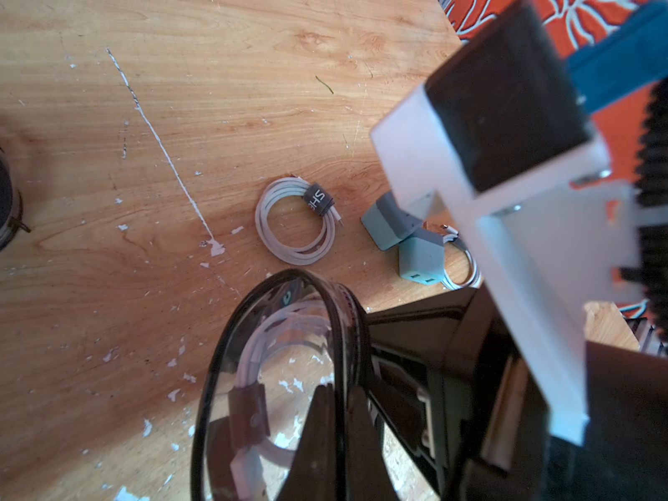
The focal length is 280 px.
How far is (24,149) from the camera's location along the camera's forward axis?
0.182 meters

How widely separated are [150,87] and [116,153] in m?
0.065

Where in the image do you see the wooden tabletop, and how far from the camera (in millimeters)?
(157,109), 227 millimeters

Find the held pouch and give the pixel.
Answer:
(282, 377)

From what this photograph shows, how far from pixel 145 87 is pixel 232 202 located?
11.1 cm

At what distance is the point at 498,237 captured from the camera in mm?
65

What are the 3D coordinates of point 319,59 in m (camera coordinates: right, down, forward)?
(-0.017, -0.214, 0.330)

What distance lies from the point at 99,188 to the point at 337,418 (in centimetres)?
21.1

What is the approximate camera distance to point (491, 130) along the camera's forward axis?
59 millimetres

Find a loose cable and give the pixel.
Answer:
[295, 221]

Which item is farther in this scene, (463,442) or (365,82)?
(365,82)

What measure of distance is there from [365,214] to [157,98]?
0.195m

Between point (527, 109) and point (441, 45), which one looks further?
point (441, 45)

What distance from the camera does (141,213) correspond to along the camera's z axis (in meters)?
0.198

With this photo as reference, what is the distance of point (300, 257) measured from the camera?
0.765ft

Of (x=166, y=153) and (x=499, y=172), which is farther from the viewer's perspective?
(x=166, y=153)

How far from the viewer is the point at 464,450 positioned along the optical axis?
7.3 centimetres

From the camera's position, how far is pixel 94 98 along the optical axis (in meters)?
0.209

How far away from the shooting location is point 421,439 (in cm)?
10.3

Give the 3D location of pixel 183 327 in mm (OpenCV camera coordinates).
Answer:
(-97, 46, 186)
